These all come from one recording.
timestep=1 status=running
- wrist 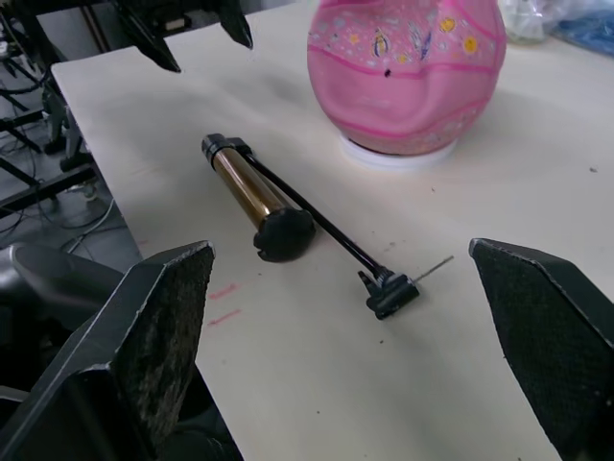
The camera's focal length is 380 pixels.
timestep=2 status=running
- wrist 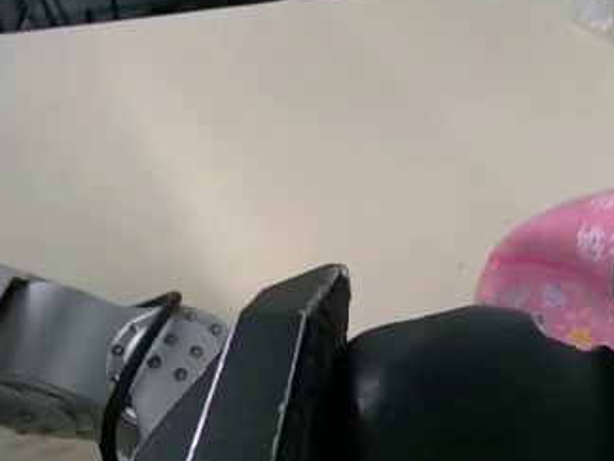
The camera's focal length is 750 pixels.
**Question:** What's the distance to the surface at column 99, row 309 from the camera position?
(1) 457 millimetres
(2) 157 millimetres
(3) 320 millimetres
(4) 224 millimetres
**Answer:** (3) 320 millimetres

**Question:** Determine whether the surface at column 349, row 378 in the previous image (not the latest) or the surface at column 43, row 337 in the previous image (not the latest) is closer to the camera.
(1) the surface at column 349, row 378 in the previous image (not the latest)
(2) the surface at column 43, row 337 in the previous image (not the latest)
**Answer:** (1) the surface at column 349, row 378 in the previous image (not the latest)

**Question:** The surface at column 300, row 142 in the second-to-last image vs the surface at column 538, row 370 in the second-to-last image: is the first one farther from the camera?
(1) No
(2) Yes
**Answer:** (2) Yes

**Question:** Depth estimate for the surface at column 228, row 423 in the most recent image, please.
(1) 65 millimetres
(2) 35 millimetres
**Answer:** (1) 65 millimetres

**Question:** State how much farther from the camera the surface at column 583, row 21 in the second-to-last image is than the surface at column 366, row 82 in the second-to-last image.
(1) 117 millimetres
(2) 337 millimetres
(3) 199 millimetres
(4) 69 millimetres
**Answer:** (3) 199 millimetres

